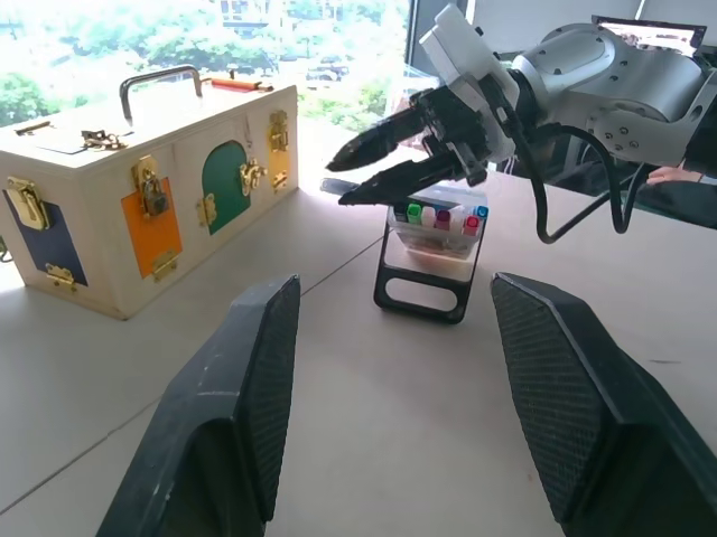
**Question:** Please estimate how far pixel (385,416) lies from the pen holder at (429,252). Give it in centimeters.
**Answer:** Just about 12.6 cm.

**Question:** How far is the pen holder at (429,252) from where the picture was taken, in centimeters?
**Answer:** Close to 33.6 cm.

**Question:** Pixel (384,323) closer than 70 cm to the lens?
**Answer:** Yes

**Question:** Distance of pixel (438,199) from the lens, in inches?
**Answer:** Around 12.4 in.

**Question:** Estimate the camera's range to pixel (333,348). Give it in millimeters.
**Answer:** 330 mm from the camera.

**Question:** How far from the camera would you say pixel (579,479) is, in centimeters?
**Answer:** It's about 6.5 cm away.

